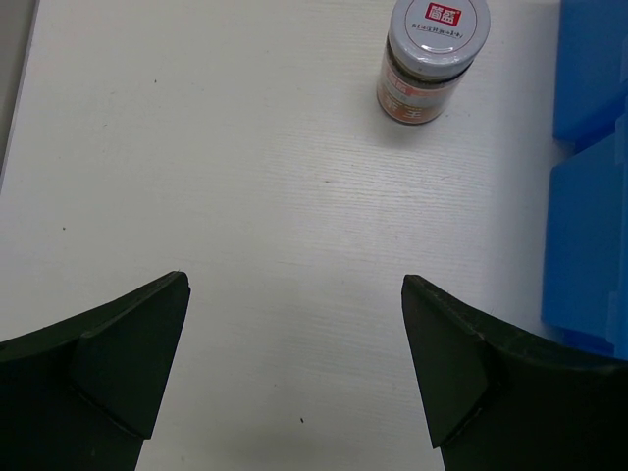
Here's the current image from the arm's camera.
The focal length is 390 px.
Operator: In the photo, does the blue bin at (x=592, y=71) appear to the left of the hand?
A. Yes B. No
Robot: B
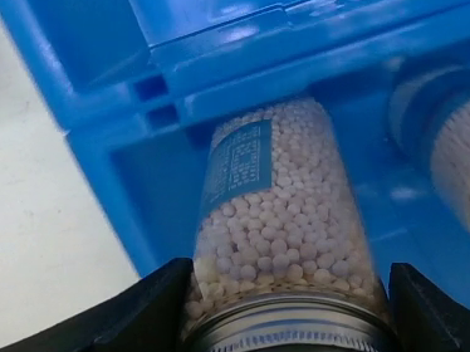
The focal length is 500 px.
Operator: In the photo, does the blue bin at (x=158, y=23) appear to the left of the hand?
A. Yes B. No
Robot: A
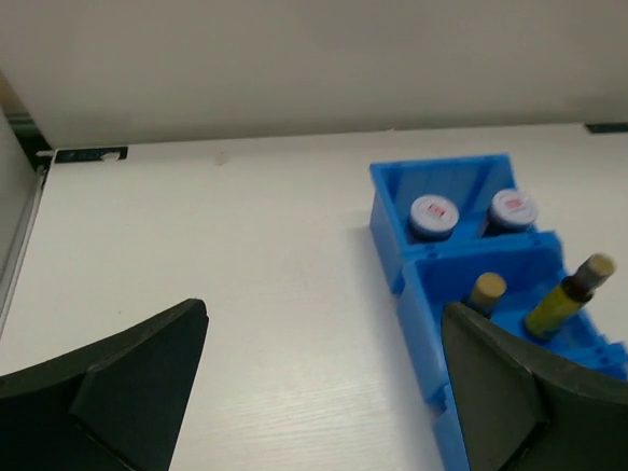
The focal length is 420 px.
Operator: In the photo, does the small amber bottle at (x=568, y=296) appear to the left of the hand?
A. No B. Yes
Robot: A
